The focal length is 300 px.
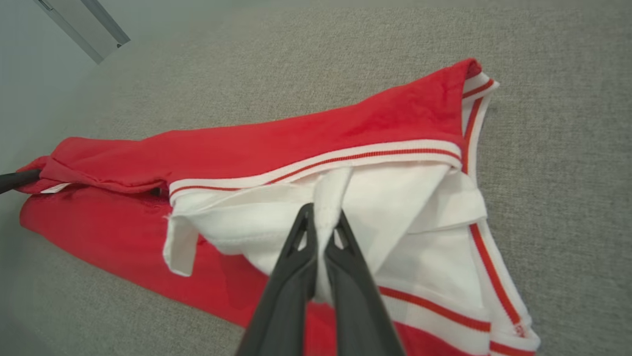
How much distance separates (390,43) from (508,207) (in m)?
0.162

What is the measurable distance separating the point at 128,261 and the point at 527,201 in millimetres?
250

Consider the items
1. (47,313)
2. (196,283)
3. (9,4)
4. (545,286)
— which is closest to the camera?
(545,286)

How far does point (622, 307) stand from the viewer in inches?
4.40

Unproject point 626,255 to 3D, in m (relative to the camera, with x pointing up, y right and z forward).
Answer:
(-0.031, 0.127, 0.119)

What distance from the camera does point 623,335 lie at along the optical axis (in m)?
0.108

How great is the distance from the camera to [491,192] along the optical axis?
0.151 meters

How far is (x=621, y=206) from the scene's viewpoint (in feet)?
0.422

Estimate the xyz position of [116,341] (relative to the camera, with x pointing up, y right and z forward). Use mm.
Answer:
(-113, -137, 197)

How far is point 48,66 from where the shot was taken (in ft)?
2.313

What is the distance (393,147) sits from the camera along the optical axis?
0.435ft

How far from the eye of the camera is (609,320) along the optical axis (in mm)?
111

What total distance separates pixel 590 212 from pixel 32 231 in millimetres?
459

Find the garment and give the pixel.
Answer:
(346, 127)

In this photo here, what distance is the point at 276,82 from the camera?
0.893 feet

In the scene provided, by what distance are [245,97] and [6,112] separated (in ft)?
2.401

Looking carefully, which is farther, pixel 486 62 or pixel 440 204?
pixel 486 62

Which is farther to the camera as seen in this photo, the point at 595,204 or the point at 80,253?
the point at 80,253
